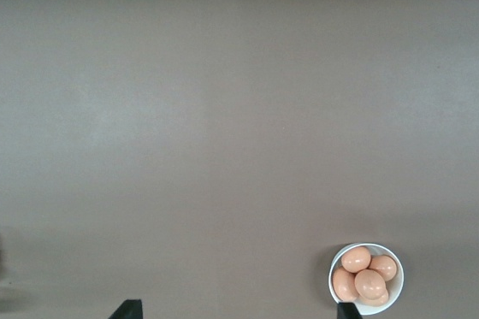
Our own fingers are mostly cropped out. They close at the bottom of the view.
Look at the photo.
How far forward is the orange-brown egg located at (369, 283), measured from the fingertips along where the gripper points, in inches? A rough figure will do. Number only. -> 13
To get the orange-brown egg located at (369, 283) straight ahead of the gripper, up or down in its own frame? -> down
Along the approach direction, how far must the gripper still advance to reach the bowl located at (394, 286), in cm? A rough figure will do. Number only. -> 34
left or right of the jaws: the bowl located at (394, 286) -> right
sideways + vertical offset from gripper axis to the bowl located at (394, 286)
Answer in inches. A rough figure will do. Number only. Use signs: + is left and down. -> -9, 5
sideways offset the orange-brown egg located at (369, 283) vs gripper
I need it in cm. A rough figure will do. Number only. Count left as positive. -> -17
